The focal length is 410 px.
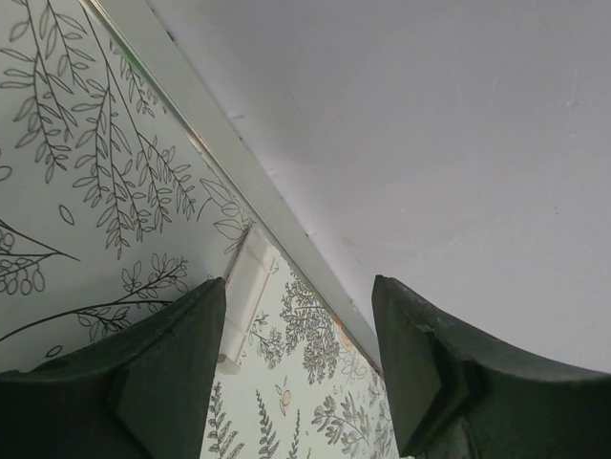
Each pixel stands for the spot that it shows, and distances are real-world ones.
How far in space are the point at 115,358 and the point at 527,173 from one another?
0.159m

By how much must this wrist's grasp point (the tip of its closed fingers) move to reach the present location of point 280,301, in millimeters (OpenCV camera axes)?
(-9, 14, 45)

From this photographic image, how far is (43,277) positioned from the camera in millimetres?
97

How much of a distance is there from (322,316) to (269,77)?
5.27 inches

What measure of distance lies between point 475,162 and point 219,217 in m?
0.104

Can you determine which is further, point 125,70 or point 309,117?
point 309,117

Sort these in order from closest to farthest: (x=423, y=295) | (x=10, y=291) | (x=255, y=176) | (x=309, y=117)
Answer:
1. (x=10, y=291)
2. (x=309, y=117)
3. (x=255, y=176)
4. (x=423, y=295)

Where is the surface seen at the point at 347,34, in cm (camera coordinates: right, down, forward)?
(1.4, -6.4, 13.5)

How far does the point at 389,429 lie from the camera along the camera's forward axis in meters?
0.348

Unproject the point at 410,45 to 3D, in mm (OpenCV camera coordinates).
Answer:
(34, -59, 132)

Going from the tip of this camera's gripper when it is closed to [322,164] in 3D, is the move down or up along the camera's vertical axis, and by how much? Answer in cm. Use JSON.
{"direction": "up", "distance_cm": 5.0}

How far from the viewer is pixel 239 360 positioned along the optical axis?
16.3cm

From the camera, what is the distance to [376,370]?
326 mm

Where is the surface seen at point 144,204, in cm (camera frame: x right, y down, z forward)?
(-4.9, -0.8, 12.4)

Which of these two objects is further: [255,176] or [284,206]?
[284,206]

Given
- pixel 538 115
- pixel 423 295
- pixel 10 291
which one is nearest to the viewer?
pixel 10 291

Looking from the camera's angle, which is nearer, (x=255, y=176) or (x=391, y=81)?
(x=391, y=81)

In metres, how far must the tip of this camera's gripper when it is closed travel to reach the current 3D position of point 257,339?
0.042

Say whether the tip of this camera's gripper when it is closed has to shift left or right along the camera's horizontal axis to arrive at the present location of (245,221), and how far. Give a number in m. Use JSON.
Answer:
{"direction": "left", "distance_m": 0.022}

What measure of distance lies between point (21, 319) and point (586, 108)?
17.3 centimetres

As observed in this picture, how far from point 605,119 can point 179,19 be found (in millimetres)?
149

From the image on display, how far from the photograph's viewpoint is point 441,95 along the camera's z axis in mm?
144

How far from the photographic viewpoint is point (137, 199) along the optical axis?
4.80 inches

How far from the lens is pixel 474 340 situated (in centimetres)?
8.8

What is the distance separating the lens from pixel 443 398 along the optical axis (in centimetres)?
7.6

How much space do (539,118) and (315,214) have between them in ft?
0.389

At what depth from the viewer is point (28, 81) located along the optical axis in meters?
0.095
